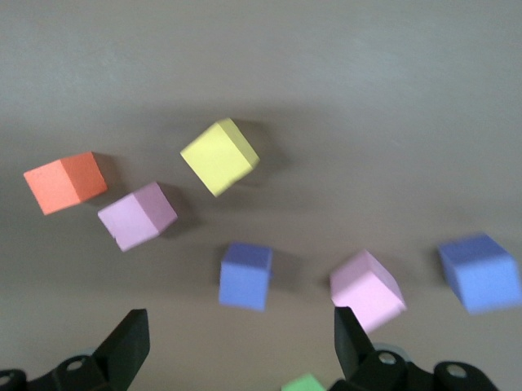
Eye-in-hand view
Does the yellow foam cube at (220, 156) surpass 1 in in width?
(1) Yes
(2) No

(1) Yes

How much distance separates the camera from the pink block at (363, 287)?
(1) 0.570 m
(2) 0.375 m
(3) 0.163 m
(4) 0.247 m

(2) 0.375 m

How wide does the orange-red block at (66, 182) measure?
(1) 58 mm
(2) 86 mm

(1) 58 mm

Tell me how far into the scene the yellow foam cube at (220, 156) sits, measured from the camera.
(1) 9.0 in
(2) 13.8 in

(2) 13.8 in

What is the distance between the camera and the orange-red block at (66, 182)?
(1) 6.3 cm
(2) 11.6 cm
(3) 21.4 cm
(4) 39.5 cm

(4) 39.5 cm

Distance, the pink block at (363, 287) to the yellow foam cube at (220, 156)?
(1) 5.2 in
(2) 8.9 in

(2) 8.9 in

